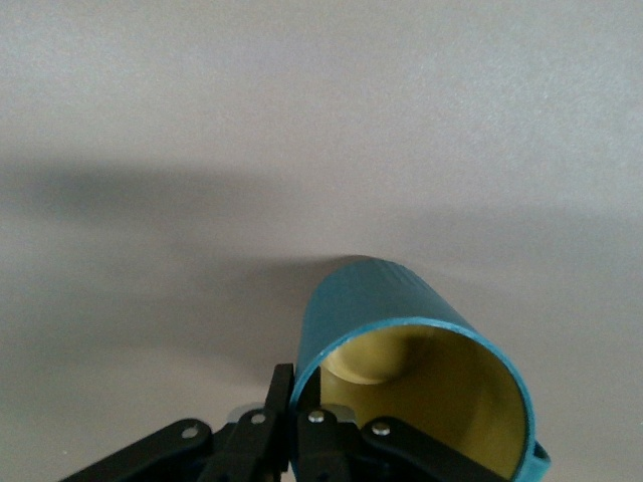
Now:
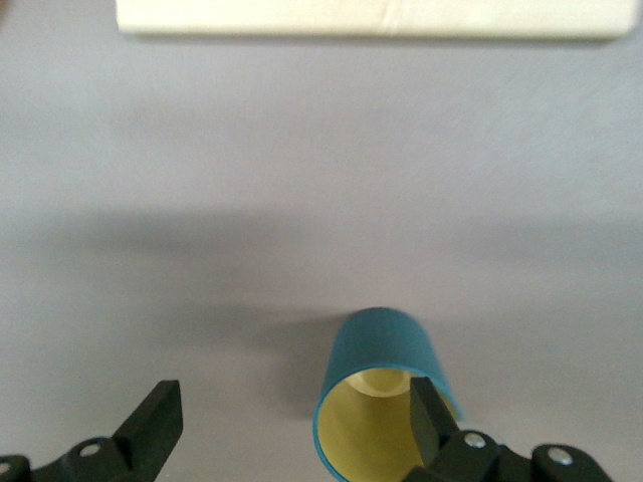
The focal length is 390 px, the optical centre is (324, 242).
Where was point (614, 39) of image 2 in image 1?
out of view
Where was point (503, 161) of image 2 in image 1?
[538, 63]
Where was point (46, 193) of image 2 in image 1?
out of view
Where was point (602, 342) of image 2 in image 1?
[620, 310]
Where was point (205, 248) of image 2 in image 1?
[120, 152]
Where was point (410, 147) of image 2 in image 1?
[418, 29]
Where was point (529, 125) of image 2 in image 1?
[580, 13]
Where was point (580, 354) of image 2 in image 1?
[592, 324]
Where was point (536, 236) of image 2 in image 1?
[563, 170]
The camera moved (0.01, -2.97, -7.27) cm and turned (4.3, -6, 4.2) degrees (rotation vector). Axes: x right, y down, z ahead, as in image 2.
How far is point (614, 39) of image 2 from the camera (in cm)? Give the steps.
Same point in image 1: out of view, so can't triangulate
Depth ≈ 23.5 cm
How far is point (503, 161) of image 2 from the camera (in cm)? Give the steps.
Same point in image 1: (538, 63)
Lens distortion: small
With the camera's turn undone = (538, 63) rotated by (-4.3, 6, -4.2) degrees = (573, 70)
Disparity in y = 70 - 161 = -91 px
Pixels from centre = 70 - 242 = -172 px
Depth = (focal length * move down - pixels from centre * move ahead) / disparity = (390 * (-2.97) - (-172) * (-7.27)) / (-91) = (-1158.3 - 1250.44) / (-91) = -2408.74 / (-91) = 26.5 cm
